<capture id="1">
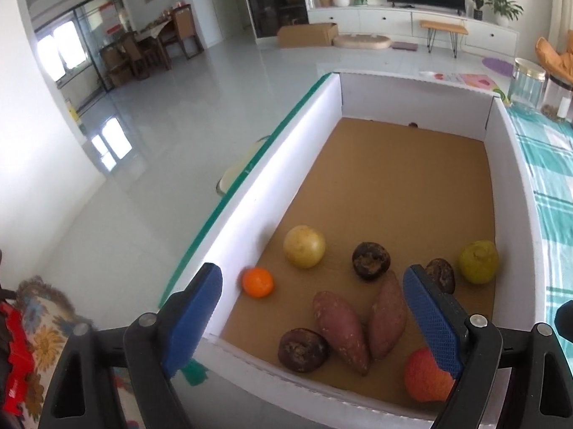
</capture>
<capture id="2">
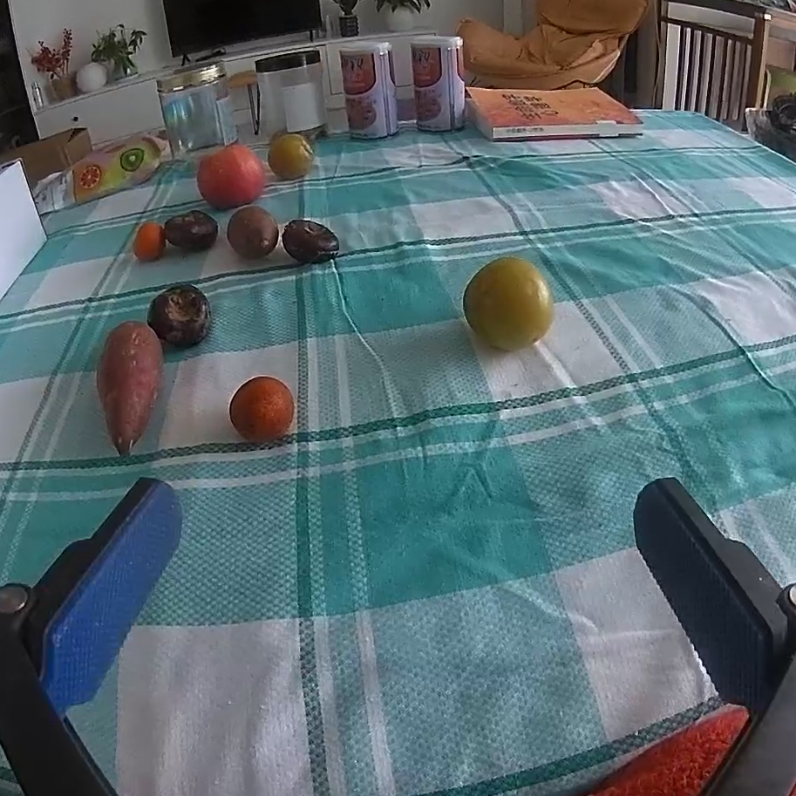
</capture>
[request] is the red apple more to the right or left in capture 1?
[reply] right
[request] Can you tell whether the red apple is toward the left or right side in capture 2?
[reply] left
